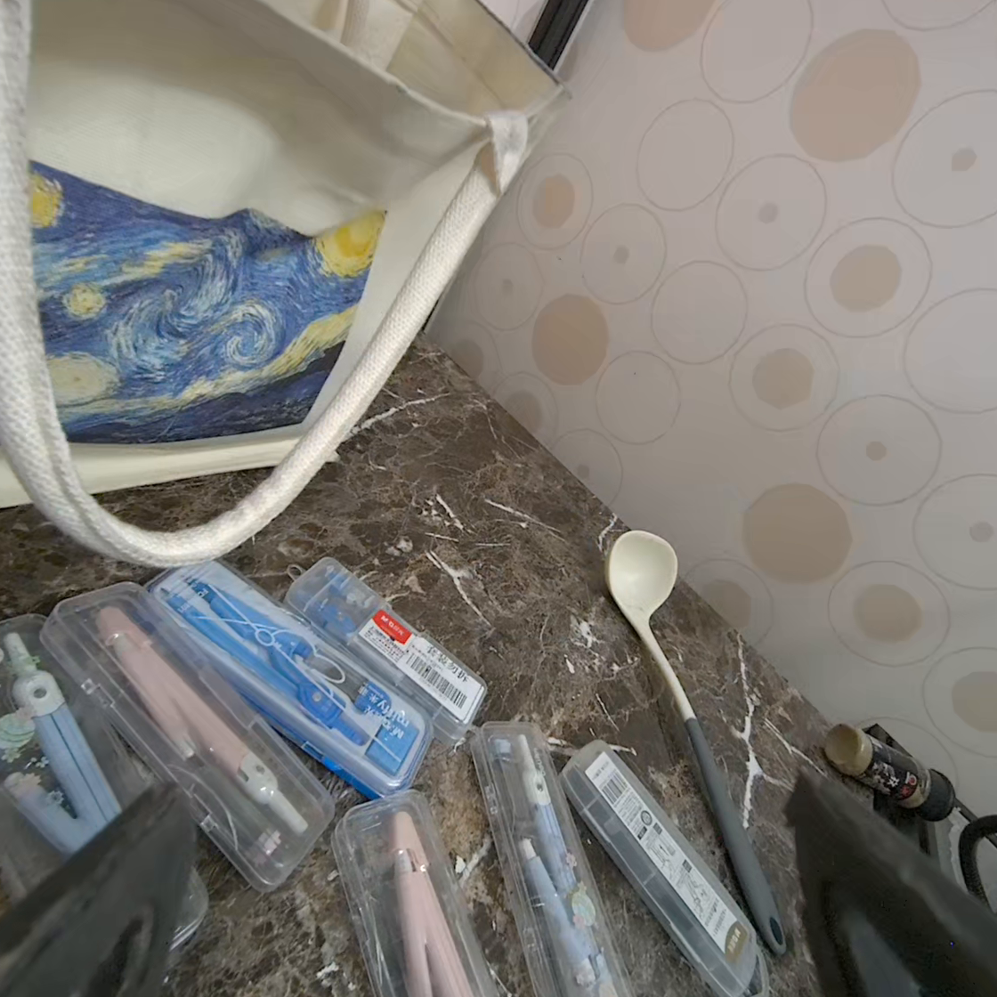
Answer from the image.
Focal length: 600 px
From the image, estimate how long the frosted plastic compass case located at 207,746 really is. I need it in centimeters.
around 13.9 cm
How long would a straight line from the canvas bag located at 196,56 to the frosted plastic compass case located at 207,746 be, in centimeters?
around 23.5 cm
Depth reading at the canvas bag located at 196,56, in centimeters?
around 17.9 cm
